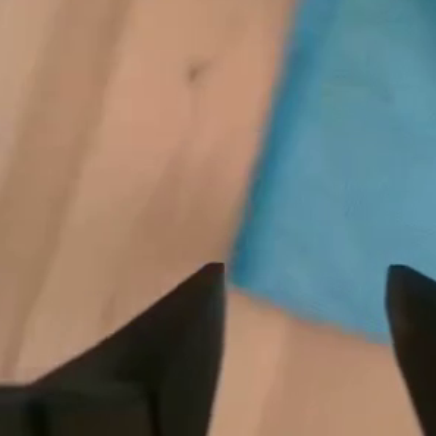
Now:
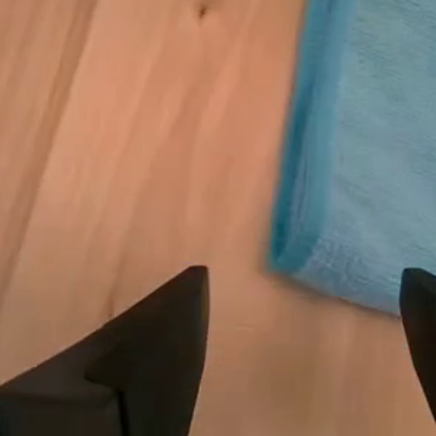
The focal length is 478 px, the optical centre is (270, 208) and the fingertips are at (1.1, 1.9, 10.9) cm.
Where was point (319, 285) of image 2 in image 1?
[264, 299]
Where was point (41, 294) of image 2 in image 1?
[64, 295]
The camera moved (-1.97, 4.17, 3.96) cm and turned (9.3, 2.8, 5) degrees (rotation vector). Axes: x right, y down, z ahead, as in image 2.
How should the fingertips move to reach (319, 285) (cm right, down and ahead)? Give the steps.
Same point in image 1: (264, 299)
Lens distortion: small
Without the rotation = (264, 299) rotated by (-9.3, -2.8, -5) degrees = (252, 384)
Parallax in y = 384 − 285 = 99 px
Pixels from centre = 384 − 208 = 176 px
Depth = (focal length × move down − pixels from centre × move ahead) / parallax = (478 × 4.17 − 176 × 3.96) / 99 = (1993.26 − 696.96) / 99 = 1296.3 / 99 = 13.1 cm
Right of the camera = (x − centre x) × depth / focal length = (319 − 270) × 13.1 / 478 = 1.3 cm
Down from the camera = (y − centre y) × depth / focal length = (285 − 208) × 13.1 / 478 = 2.1 cm
From the fingertips = (right, down, depth) − fingertips = (1.3, 2.1, 13.1) − (1.1, 1.9, 10.9) = (0.2, 0.2, 2.2) cm
Would the fingertips close on that exact spot? no
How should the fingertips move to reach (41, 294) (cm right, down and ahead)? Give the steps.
Same point in image 1: (64, 295)
Lens distortion: small
Without the rotation = (64, 295) rotated by (-9.3, -2.8, -5) degrees = (37, 402)
Parallax in y = 402 − 294 = 108 px
Pixels from centre = 402 − 208 = 194 px
Depth = (focal length × move down − pixels from centre × move ahead) / parallax = (478 × 4.17 − 194 × 3.96) / 108 = (1993.26 − 768.24) / 108 = 1225.02 / 108 = 11.3 cm
Right of the camera = (x − centre x) × depth / focal length = (41 − 270) × 11.3 / 478 = -5.4 cm
Down from the camera = (y − centre y) × depth / focal length = (294 − 208) × 11.3 / 478 = 2.0 cm
From the fingertips = (right, down, depth) − fingertips = (-5.4, 2.0, 11.3) − (1.1, 1.9, 10.9) = (-6.5, 0.1, 0.4) cm
Would the fingertips close on that exact spot? no
